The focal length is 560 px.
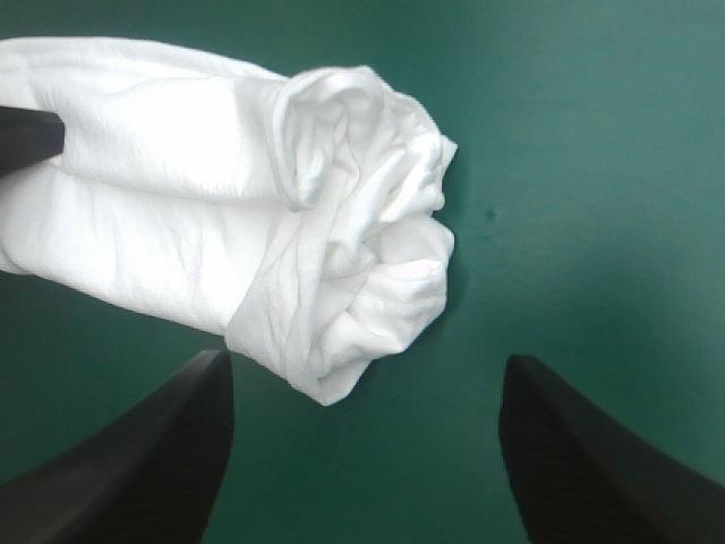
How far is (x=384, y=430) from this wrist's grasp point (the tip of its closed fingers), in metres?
0.13

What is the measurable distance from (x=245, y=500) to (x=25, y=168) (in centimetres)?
22.7

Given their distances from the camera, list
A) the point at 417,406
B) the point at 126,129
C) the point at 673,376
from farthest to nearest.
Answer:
the point at 126,129, the point at 417,406, the point at 673,376

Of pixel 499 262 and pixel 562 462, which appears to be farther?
pixel 499 262

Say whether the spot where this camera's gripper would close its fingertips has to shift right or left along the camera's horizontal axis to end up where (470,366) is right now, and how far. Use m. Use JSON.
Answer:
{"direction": "right", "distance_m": 0.043}

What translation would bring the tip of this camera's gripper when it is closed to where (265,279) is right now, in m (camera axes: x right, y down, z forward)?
(-0.040, -0.018, 0.105)

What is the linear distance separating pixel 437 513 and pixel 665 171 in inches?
6.26

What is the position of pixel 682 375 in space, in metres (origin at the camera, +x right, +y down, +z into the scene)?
(0.111, 0.045, 0.196)

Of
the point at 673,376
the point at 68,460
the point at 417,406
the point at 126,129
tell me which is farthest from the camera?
the point at 126,129

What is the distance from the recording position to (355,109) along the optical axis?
0.20m

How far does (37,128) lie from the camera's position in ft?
1.01

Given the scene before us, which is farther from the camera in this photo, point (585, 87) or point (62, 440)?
point (62, 440)

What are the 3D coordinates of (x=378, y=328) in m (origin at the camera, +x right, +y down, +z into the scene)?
(0.007, 0.033, 0.221)

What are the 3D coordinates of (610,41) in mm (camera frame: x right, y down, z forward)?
(93, -76, 211)

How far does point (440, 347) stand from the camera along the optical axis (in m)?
0.23

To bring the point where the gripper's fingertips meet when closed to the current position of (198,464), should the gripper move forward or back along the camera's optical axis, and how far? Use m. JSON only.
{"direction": "back", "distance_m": 0.022}

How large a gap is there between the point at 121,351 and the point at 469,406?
190 mm

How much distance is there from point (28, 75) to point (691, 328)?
1.204 ft

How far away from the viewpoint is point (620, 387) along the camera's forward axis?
20.4 cm

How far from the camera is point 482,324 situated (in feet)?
0.74

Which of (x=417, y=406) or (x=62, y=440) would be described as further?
(x=62, y=440)

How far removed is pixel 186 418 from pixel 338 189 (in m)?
0.14

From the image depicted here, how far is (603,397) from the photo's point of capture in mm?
206

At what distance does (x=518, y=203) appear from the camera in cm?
22.2

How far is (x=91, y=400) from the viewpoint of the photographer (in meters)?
0.31

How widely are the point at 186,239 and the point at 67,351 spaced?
4.21 inches

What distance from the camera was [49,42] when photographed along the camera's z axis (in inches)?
12.83
